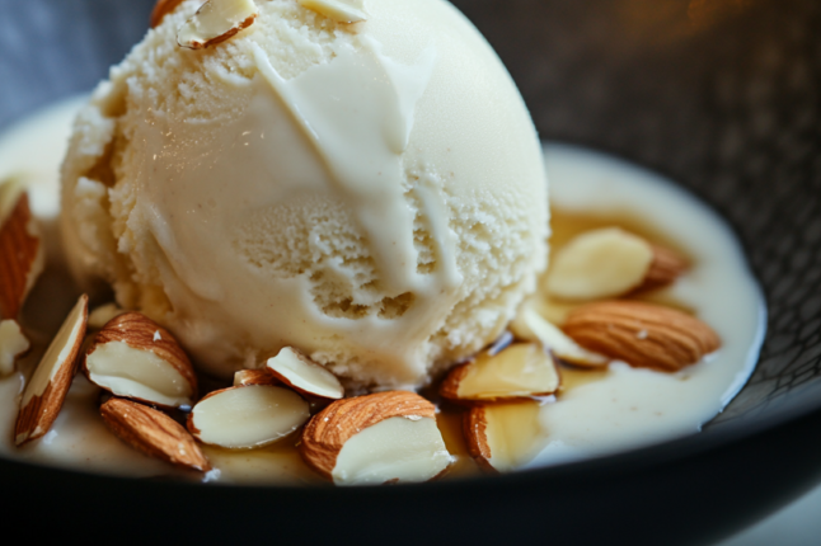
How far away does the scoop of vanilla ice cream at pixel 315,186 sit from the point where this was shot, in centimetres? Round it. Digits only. 18
